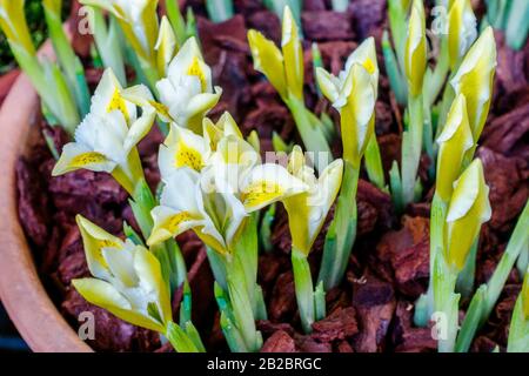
I'm curious how wide the yellow petal at (477, 80) is.
(A) 5.7 centimetres (B) 3.0 centimetres (C) 1.5 centimetres
(C) 1.5 centimetres
From the image, estimate how long the white flower with yellow center at (216, 203) really is.
(A) 5.9 centimetres (B) 3.9 centimetres
(A) 5.9 centimetres
Could you tell me the width of the green leaf at (180, 338)?
0.8 centimetres
Give me the depth of the green flower stem at (434, 252).
(A) 32.0 centimetres (B) 18.8 centimetres (C) 54.6 centimetres
(C) 54.6 centimetres
i need the depth for the green leaf at (180, 338)
(A) 28.9 centimetres (B) 15.6 centimetres (C) 98.7 centimetres (D) 53.4 centimetres
(D) 53.4 centimetres
